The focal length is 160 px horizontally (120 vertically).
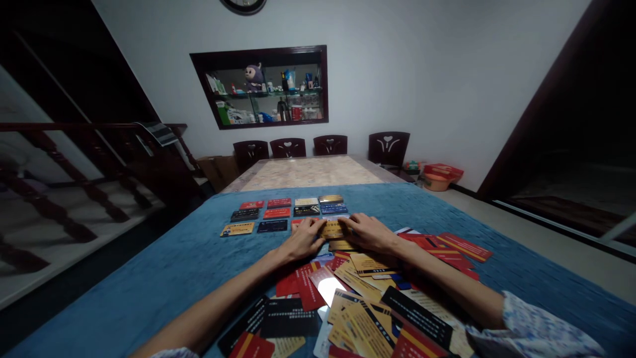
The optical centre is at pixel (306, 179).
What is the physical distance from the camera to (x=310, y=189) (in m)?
0.726

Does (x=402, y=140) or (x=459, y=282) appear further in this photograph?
(x=402, y=140)

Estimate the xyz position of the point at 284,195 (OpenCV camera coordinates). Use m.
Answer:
(-0.096, 0.093, 0.674)

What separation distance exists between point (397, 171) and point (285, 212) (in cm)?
179.6

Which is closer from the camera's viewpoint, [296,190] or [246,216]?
[246,216]

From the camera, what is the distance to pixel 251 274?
26.4 centimetres

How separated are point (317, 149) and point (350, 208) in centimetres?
149.6

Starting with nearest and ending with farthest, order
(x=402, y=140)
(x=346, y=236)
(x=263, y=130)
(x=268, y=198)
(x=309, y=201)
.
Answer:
(x=346, y=236), (x=309, y=201), (x=268, y=198), (x=402, y=140), (x=263, y=130)

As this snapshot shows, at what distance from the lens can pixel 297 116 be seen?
5.981 ft

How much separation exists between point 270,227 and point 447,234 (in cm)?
47.6

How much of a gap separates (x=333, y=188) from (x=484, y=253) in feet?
1.593

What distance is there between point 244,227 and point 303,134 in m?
1.651

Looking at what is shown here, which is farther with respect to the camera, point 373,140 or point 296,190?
point 373,140

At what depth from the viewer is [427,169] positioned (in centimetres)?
204.6

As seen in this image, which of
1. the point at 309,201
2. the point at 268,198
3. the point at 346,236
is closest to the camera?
the point at 346,236

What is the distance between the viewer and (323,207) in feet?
1.807

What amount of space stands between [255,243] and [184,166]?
6.388 feet

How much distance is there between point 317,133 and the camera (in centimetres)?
183.6

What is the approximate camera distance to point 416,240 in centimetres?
37.9

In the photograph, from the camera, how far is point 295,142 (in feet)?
6.165

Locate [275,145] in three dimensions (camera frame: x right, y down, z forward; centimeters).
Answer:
(-37.7, -54.9, 187.9)

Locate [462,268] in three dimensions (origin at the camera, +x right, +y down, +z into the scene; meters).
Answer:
(0.306, 0.235, 0.308)

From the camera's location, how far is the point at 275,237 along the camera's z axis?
0.427 meters
